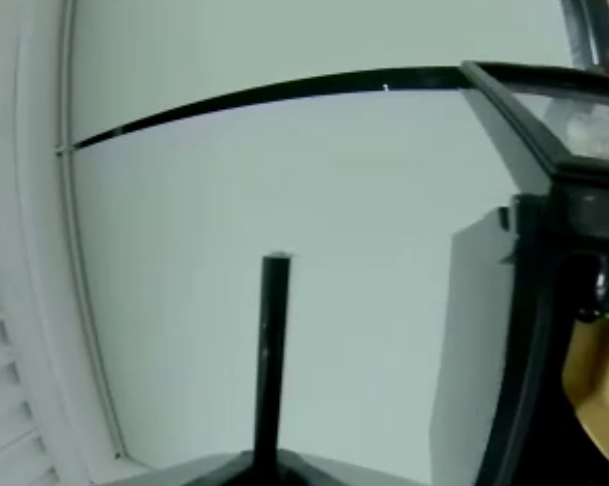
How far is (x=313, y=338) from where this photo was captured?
1020 mm

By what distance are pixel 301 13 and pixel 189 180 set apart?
2.249 feet

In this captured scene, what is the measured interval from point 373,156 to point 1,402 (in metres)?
2.119

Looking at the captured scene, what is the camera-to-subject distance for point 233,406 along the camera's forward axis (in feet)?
3.768

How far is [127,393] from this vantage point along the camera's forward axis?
136.8 cm

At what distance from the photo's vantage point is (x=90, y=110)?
4.092ft

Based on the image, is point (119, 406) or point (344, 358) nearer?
point (344, 358)

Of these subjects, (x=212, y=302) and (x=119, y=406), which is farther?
(x=119, y=406)

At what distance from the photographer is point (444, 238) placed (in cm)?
88.3

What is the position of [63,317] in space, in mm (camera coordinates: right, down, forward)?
(-1222, 342, 1285)

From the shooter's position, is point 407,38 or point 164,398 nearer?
point 407,38

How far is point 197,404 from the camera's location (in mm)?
1210

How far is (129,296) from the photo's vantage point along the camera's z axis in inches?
50.20

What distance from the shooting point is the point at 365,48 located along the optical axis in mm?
890

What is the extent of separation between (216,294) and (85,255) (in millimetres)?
807

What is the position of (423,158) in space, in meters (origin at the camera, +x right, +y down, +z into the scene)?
(0.338, -0.246, 0.886)

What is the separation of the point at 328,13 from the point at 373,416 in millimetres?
1323

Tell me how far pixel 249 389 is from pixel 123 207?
94.5cm

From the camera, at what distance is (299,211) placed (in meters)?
1.004

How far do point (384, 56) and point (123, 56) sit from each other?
1061 mm

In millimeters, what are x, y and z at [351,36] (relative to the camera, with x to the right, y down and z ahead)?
(149, -629, 897)
